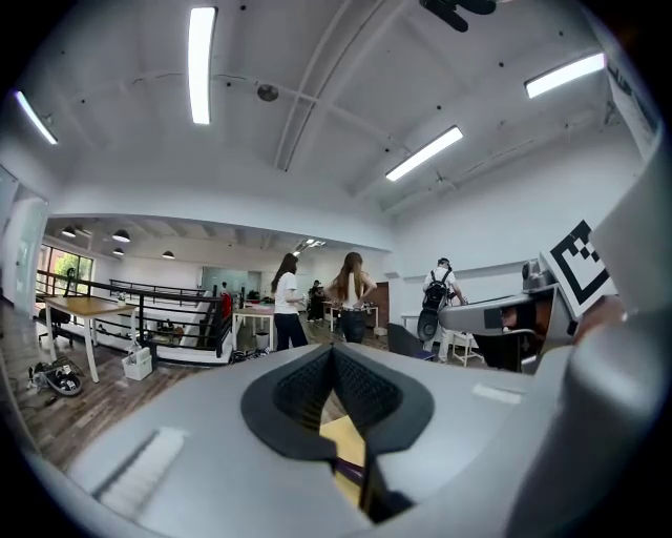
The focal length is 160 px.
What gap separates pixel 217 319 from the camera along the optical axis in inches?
79.50

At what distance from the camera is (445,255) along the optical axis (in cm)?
285.2

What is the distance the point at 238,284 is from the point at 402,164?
5.78 metres

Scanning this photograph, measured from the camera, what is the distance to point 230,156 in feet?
7.56

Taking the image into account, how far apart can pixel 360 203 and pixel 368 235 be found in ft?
2.73

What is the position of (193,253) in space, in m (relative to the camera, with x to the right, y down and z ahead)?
(-4.746, -0.451, 4.394)

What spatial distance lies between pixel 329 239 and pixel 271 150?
6.687ft

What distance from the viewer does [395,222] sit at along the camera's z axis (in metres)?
4.01

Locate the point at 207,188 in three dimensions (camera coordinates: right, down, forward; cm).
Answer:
(-211.9, -132.8, 210.9)

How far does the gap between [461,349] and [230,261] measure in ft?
22.63

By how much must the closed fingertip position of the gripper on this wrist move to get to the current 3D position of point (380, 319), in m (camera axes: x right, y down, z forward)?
(1.434, 1.544, 4.412)

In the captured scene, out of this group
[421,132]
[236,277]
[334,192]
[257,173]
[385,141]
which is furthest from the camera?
[236,277]

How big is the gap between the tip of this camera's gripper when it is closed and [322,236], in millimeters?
2970

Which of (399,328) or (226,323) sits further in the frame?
(226,323)

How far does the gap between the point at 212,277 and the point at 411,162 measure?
20.505ft

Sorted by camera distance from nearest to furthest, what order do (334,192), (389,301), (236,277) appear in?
(334,192) < (389,301) < (236,277)

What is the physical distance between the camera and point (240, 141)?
2160 millimetres

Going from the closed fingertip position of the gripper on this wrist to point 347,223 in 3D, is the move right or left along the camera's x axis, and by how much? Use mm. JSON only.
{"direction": "right", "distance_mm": 302}

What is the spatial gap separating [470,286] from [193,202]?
5126 millimetres

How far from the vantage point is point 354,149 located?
241.7 cm

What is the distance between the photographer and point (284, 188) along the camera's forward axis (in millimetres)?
2777

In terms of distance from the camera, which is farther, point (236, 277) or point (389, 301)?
point (236, 277)

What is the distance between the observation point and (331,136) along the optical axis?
2152 millimetres

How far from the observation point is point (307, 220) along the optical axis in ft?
9.55

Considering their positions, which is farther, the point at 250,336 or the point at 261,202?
the point at 250,336

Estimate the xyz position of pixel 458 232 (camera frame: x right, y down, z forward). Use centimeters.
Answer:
(248.0, -67.6, 261.5)

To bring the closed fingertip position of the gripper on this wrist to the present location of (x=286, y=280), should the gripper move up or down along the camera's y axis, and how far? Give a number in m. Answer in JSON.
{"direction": "down", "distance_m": 0.092}
